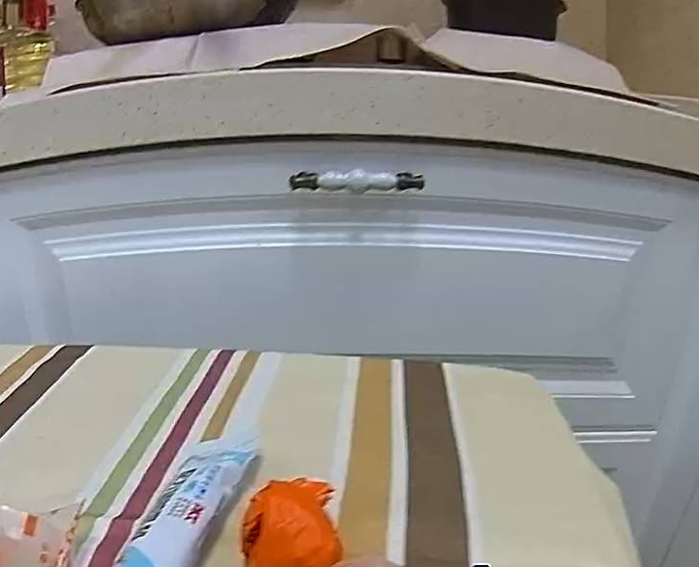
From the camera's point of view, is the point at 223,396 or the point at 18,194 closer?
the point at 223,396

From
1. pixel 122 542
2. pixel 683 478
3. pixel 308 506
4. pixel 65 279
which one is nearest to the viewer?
pixel 308 506

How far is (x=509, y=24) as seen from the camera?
29.34 inches

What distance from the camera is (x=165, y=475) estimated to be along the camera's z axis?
0.294 m

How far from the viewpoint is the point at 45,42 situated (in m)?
0.773

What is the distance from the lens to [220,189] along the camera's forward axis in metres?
0.536

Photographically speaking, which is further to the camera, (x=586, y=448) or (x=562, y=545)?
(x=586, y=448)

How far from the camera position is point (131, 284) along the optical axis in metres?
0.559

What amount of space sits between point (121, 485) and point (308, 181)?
0.315 m

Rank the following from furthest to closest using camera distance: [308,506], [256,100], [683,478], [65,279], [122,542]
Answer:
[683,478] → [65,279] → [256,100] → [122,542] → [308,506]

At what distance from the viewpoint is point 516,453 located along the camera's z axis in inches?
12.67

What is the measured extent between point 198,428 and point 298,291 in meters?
0.247

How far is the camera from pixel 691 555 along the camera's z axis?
1.939ft

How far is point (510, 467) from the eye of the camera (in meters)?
0.307

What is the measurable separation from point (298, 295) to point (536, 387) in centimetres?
25.5

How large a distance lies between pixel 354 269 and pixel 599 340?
28.3cm

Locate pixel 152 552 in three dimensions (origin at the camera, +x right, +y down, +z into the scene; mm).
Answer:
(-75, 99, 198)

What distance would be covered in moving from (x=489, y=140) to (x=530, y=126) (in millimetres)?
41

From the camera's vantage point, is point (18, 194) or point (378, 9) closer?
point (18, 194)

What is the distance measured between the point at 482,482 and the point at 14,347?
41.3 cm

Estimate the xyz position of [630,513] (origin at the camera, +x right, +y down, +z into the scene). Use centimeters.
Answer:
(38.8, 28.8, 69.6)

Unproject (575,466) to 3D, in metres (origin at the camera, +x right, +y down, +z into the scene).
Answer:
(0.131, 0.098, 0.310)

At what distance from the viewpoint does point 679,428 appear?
2.133 ft
